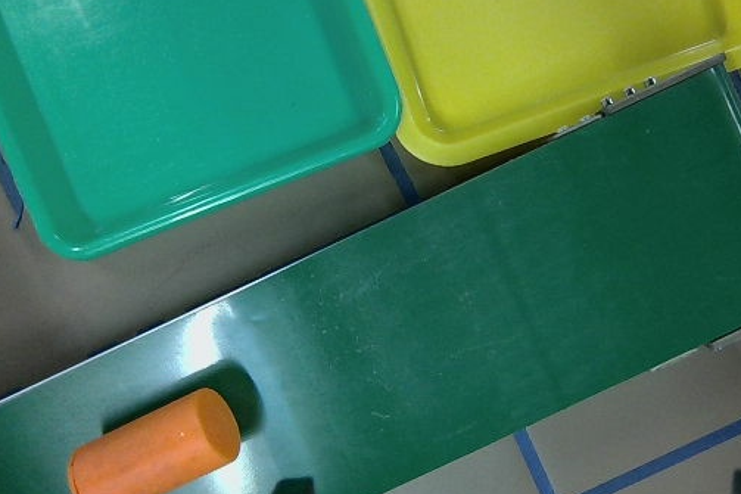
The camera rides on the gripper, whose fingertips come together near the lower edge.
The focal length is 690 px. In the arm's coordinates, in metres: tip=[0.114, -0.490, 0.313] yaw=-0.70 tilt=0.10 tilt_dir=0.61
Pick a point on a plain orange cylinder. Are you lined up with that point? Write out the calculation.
Plain orange cylinder: pixel (189, 437)
Where the gripper would land: (480, 333)
Error right in the picture ≈ -0.161 m
Error up in the picture ≈ -0.048 m
Picture right, in the arm's axes = (cos(yaw), sin(yaw)) = (cos(-0.70), sin(-0.70)) = (0.765, -0.644)
Picture up, in the arm's axes = (-sin(yaw), cos(yaw)) = (0.644, 0.765)
Move = error right × picture right + error up × picture up = -0.161 × (0.765, -0.644) + (-0.048) × (0.644, 0.765) = (-0.154, 0.067) m
New position = tip + move = (0.114, -0.490) + (-0.154, 0.067) = (-0.040, -0.423) m
Length of the move = √((-0.154)² + 0.067²) = 0.168 m
Lined up (within 0.02 m)? 0.168 ≥ 0.02, so no
